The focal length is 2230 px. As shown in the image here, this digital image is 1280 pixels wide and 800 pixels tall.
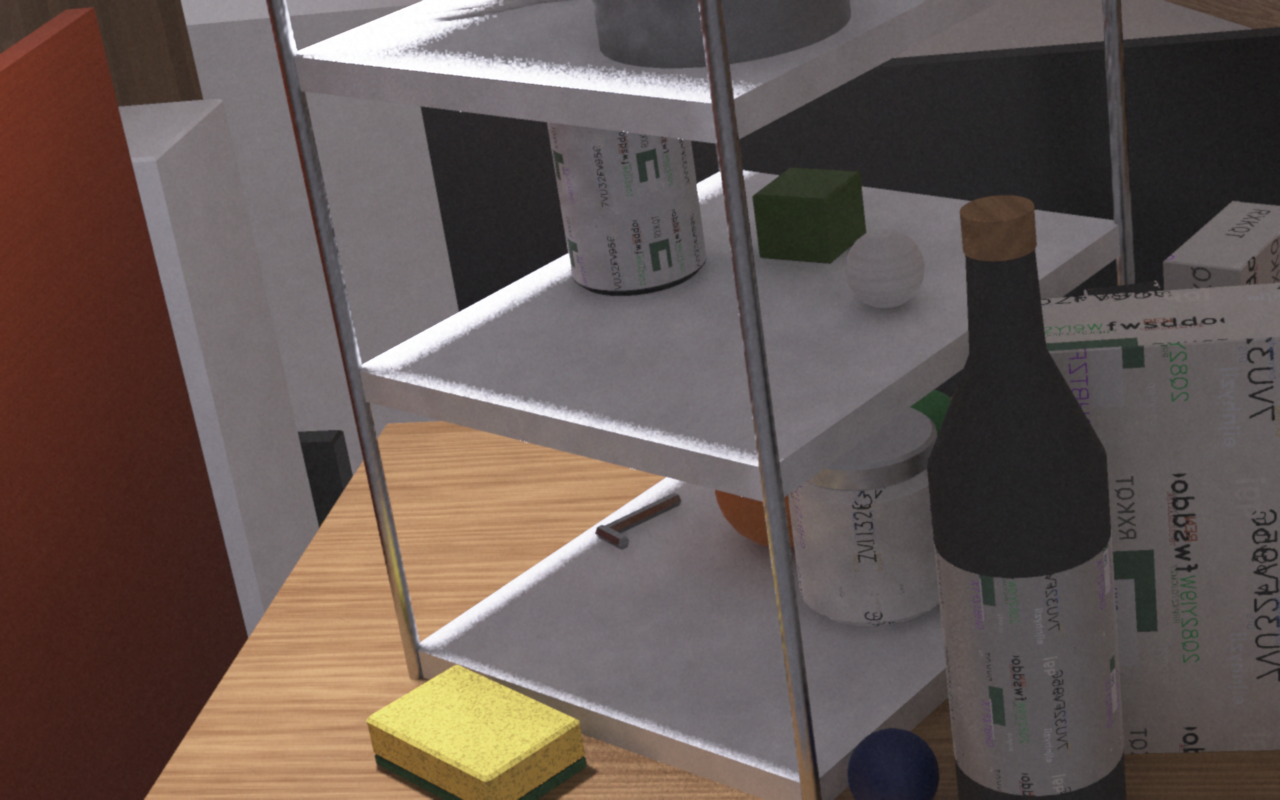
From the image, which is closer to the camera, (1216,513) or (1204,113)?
(1216,513)

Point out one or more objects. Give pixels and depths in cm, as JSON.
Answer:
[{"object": "hex key", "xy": [634, 520], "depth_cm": 130.8}, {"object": "sponge", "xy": [476, 740], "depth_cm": 110.4}]

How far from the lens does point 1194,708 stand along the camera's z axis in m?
1.049

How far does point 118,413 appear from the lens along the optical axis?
1.465m

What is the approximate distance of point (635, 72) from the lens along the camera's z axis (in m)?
0.970

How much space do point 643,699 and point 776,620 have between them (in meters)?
0.095

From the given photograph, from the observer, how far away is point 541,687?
1.162 metres

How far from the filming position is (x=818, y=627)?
117.8 cm

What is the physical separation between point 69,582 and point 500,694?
37.9cm

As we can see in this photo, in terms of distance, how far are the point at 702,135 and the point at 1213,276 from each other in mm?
355

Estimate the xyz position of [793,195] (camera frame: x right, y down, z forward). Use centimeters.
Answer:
(8.2, -10.9, 118.6)

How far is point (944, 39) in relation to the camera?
16.131 feet

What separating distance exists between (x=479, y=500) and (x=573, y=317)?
0.885 ft

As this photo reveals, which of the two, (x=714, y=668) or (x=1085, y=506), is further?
(x=714, y=668)

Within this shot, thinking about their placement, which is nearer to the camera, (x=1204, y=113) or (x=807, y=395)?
(x=807, y=395)

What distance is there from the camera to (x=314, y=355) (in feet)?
12.293

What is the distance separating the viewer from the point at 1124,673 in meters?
1.047

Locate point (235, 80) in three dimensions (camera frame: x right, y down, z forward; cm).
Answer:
(-98.6, -77.9, 543.7)
